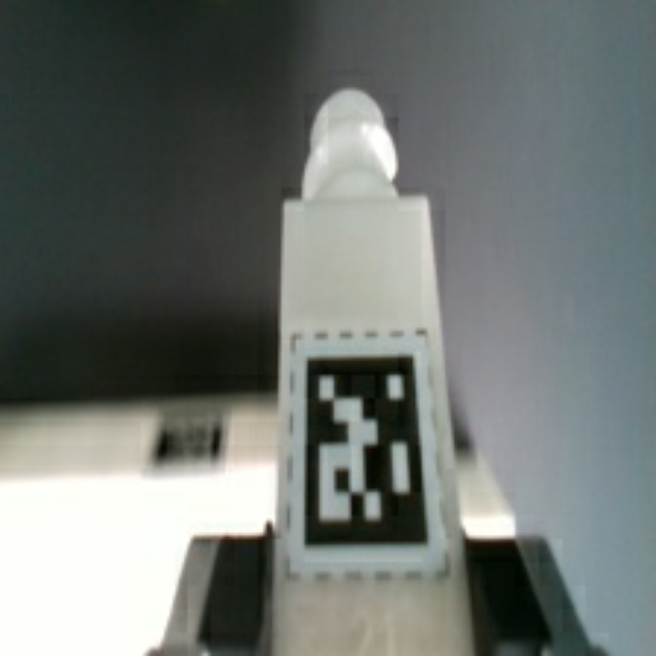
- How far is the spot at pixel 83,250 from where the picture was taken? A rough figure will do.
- Roughly 15 cm.
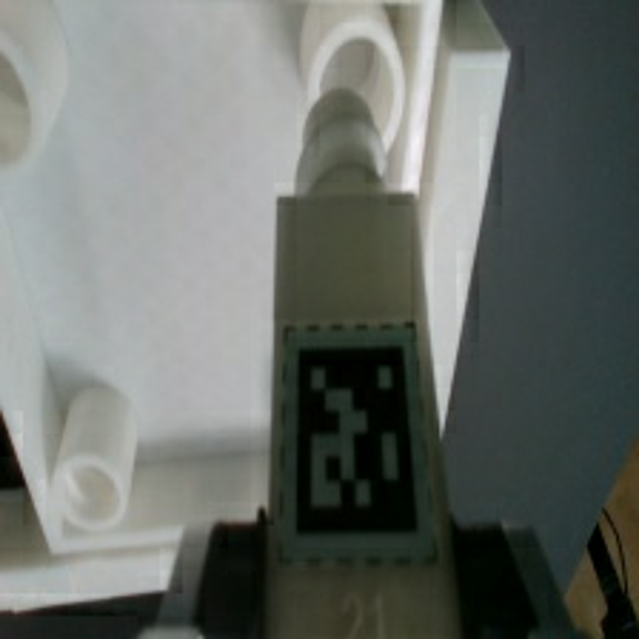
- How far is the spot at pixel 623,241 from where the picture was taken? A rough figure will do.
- Roughly 23 cm.
